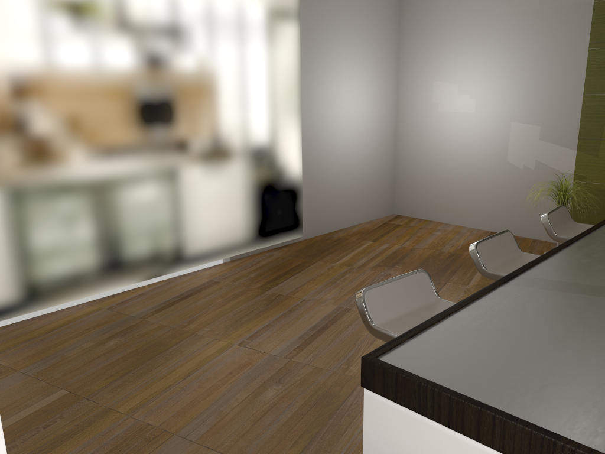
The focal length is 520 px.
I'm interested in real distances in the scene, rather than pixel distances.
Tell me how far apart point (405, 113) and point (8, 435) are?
5346 mm

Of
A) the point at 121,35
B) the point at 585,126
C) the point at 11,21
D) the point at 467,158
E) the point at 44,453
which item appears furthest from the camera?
the point at 467,158

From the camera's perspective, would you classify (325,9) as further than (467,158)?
No

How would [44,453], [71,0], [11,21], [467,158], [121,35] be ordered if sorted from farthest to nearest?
[467,158], [121,35], [71,0], [11,21], [44,453]

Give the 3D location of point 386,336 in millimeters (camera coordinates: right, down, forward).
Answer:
(292, 378, 1819)

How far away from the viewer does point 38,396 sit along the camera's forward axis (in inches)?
110

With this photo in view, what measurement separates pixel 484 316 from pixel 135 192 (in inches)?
143

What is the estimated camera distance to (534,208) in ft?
18.2

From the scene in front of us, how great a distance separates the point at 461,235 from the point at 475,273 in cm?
129

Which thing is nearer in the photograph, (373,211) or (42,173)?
(42,173)

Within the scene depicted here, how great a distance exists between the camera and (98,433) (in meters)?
2.48

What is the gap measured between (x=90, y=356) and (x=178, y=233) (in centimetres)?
152

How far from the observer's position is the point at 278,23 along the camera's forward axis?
194 inches

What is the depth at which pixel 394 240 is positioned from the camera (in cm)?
562

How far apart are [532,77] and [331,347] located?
3741mm

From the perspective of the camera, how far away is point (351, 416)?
2586mm

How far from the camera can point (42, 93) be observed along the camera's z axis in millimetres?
3574

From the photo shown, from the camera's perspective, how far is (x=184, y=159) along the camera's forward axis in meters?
4.46

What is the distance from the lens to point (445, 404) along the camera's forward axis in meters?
0.74

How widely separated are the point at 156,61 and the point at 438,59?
3357 millimetres

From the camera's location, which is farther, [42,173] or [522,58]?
[522,58]

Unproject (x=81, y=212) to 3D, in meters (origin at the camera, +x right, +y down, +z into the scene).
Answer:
(-1.65, -0.11, 3.90)

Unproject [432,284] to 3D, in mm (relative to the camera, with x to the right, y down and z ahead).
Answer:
(524, 233, 2119)
